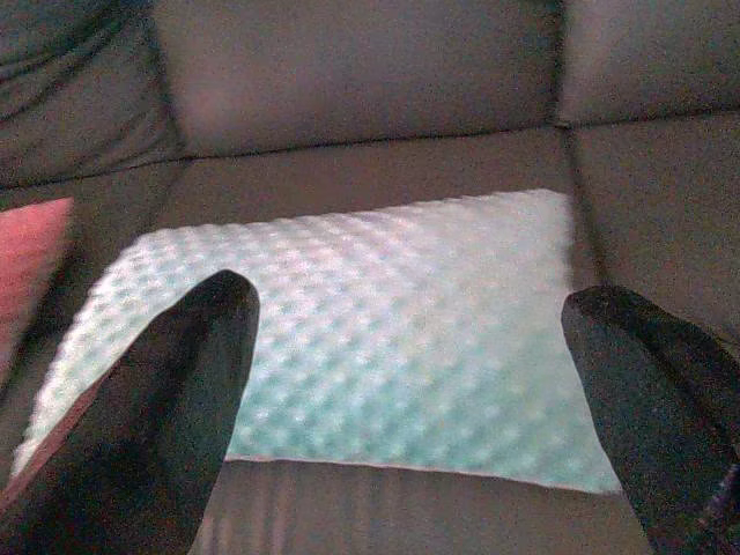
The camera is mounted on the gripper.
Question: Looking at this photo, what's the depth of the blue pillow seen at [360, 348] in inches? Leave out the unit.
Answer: 12.1

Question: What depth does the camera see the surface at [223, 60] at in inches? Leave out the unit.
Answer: 23.7

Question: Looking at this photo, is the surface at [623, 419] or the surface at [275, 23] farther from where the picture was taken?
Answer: surface at [275, 23]

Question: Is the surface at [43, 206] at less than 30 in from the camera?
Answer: yes

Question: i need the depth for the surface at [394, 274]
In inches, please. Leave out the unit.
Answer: 13.0

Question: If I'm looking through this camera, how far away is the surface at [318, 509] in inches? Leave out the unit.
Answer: 13.2

